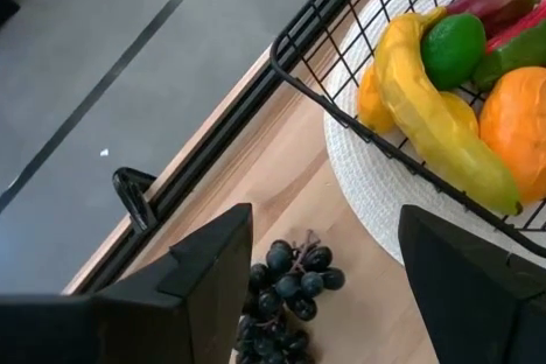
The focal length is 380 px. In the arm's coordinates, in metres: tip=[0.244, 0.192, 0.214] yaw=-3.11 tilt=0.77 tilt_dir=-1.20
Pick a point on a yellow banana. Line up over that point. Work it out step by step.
Yellow banana: pixel (461, 159)
Spot straight below the gripper: (399, 274)
Offset right in the picture ≈ 0.053 m
Offset up in the picture ≈ 0.068 m
Picture right, in the arm's axes = (cos(yaw), sin(yaw)) = (cos(-3.11), sin(-3.11)) = (-1.000, -0.032)
Picture up, in the arm's axes = (-sin(yaw), cos(yaw)) = (0.032, -1.000)
Move = offset right * picture right + offset up * picture up = 0.053 * (-1.000, -0.032) + 0.068 * (0.032, -1.000) = (-0.051, -0.070) m
Goal = tip + move = (0.244, 0.192) + (-0.051, -0.070) = (0.193, 0.122) m
Length of the move = sqrt((-0.051)^2 + (-0.070)^2) = 0.087 m
Lined up to begin with (within 0.02 m)? 0.087 >= 0.02, so no
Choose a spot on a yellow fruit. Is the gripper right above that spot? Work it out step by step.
Yellow fruit: pixel (525, 119)
Spot straight below the gripper: (399, 274)
Offset right in the picture ≈ 0.101 m
Offset up in the picture ≈ 0.097 m
Picture right, in the arm's axes = (cos(yaw), sin(yaw)) = (cos(-3.11), sin(-3.11)) = (-1.000, -0.032)
Picture up, in the arm's axes = (-sin(yaw), cos(yaw)) = (0.032, -1.000)
Move = offset right * picture right + offset up * picture up = 0.101 * (-1.000, -0.032) + 0.097 * (0.032, -1.000) = (-0.098, -0.100) m
Goal = tip + move = (0.244, 0.192) + (-0.098, -0.100) = (0.146, 0.092) m
Length of the move = sqrt((-0.098)^2 + (-0.100)^2) = 0.140 m
Lined up (within 0.02 m)? 0.140 >= 0.02, so no
